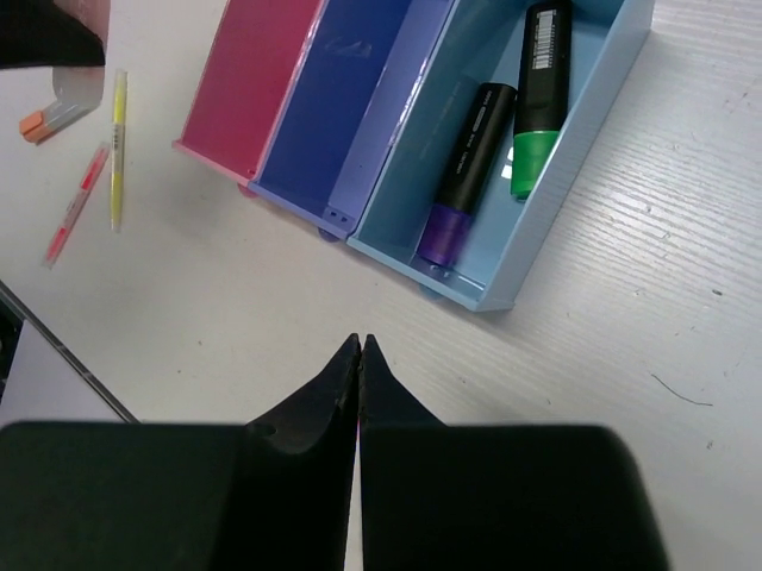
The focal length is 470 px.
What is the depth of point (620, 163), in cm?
24.3
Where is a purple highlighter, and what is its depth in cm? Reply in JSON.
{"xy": [482, 133], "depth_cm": 26.3}
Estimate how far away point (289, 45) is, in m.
0.330
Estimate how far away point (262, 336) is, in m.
0.352
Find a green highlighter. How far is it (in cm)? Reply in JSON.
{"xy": [545, 56], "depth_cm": 24.4}
